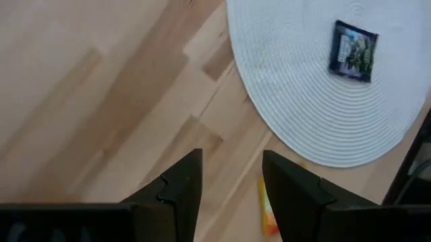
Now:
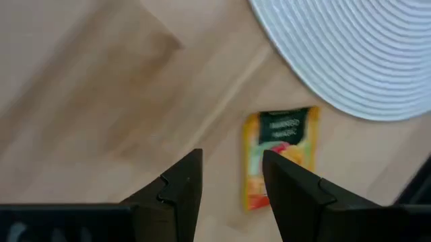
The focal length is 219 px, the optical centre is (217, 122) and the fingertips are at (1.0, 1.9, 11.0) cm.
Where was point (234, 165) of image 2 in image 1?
[255, 205]
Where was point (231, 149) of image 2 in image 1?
[253, 196]
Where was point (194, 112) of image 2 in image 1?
[231, 177]
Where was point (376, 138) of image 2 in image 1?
[347, 179]
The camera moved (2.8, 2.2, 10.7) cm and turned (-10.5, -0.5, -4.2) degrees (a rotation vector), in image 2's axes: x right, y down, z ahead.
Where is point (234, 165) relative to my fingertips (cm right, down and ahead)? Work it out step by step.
In image 1: (255, 205)
Lens distortion: small
Without the rotation = (255, 205) rotated by (10.5, 0.5, 4.2) degrees = (251, 164)
Parallax in x = 251 - 234 = 17 px
Pixels from centre = 251 - 217 = 34 px
Depth = (focal length * move right - pixels from centre * move ahead) / parallax = (219 * 2.8 - 34 * 10.7) / 17 = (613.2 - 363.8) / 17 = 249.4 / 17 = 14.7 cm
Right of the camera = (x - centre x) * depth / focal length = (234 - 217) * 14.7 / 219 = 1.1 cm
Down from the camera = (y - centre y) * depth / focal length = (165 - 122) * 14.7 / 219 = 2.9 cm
Offset = (right, down, depth) - fingertips = (1.1, 2.9, 14.7) - (1.0, 1.9, 11.0) = (0.1, 1.0, 3.7) cm
Between the fingers? no
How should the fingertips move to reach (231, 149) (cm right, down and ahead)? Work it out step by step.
In image 1: (253, 196)
Lens distortion: small
Without the rotation = (253, 196) rotated by (10.5, 0.5, 4.2) degrees = (249, 156)
Parallax in x = 249 - 231 = 18 px
Pixels from centre = 249 - 217 = 32 px
Depth = (focal length * move right - pixels from centre * move ahead) / parallax = (219 * 2.8 - 32 * 10.7) / 18 = (613.2 - 342.4) / 18 = 270.8 / 18 = 15.0 cm
Right of the camera = (x - centre x) * depth / focal length = (231 - 217) * 15.0 / 219 = 1.0 cm
Down from the camera = (y - centre y) * depth / focal length = (149 - 122) * 15.0 / 219 = 1.8 cm
Offset = (right, down, depth) - fingertips = (1.0, 1.8, 15.0) - (1.0, 1.9, 11.0) = (0.0, -0.1, 4.0) cm
Between the fingers? no
